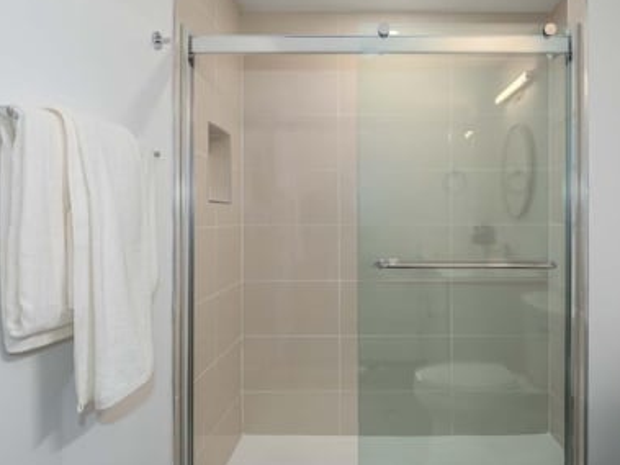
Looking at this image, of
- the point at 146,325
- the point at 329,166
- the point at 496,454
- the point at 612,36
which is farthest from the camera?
the point at 329,166

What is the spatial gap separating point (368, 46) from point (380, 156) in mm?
420

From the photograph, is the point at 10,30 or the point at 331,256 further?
the point at 331,256

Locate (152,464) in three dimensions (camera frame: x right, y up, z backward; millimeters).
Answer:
(-494, -749, -1687)

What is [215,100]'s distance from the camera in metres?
2.16

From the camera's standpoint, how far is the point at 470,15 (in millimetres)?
2520

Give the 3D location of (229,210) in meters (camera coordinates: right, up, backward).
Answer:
(-0.37, 0.11, -2.40)

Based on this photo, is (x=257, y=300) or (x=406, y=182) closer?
(x=406, y=182)

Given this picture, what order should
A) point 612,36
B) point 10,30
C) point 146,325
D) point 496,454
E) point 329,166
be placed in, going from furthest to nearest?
point 329,166 > point 496,454 > point 612,36 > point 146,325 > point 10,30

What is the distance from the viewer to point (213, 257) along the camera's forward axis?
2157 mm

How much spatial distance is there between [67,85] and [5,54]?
7.7 inches

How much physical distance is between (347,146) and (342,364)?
3.68 ft

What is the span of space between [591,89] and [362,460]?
166 cm

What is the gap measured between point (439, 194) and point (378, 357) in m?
0.72

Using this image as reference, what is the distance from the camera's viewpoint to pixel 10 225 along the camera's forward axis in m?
0.97

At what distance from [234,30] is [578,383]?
2261 mm

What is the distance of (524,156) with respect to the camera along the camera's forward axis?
72.7 inches

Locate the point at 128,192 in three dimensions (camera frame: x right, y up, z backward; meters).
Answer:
(-0.41, 0.09, -1.20)

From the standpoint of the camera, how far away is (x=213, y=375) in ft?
7.16

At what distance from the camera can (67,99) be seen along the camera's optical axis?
46.6 inches

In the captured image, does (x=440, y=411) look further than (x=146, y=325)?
Yes

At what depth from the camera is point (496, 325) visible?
1.94m

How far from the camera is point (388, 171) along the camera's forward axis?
1938 mm
